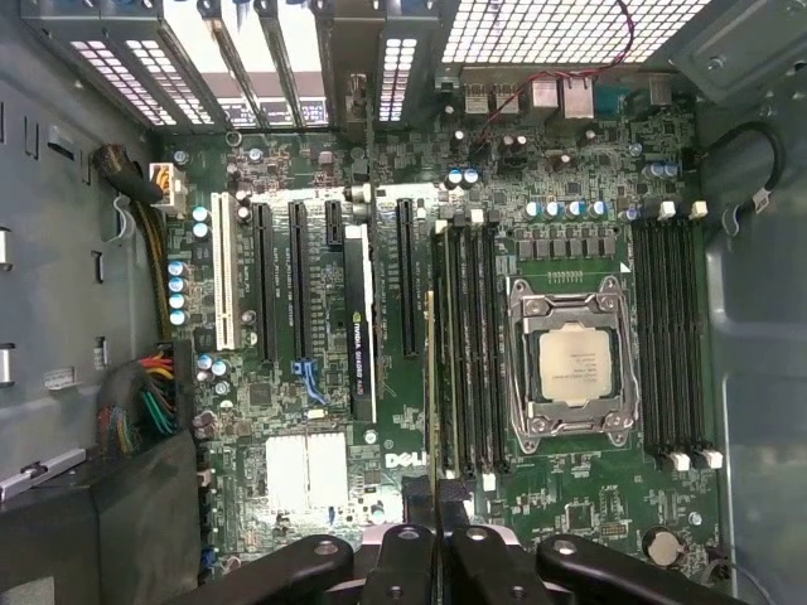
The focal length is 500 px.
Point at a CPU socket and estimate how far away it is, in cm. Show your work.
Location: (570, 358)
Endpoints: (567, 293), (575, 433)
Apparent size = √((575 - 567)² + (433 - 293)²) = 140 px
True size ≈ 8.2 cm
Depth = focal length · true size / apparent size = 500 · 8.2 / 140 = 29.3 cm
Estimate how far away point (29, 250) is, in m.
0.17
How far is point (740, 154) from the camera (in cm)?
27.6
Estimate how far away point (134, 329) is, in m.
0.25
